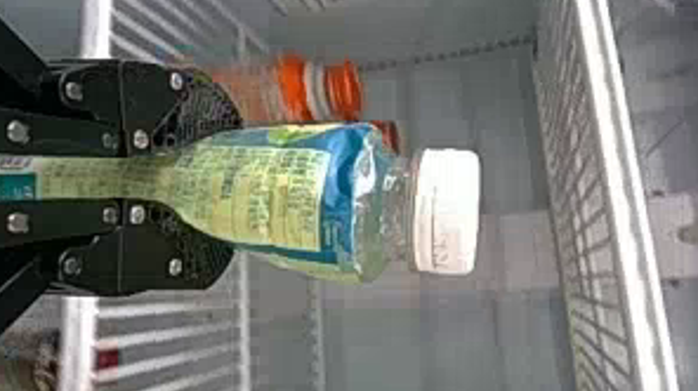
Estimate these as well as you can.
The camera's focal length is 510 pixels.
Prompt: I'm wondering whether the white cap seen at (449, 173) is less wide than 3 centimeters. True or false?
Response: True

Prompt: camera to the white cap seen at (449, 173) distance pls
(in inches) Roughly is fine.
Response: 6

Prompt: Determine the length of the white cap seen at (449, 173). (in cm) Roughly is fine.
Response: 4

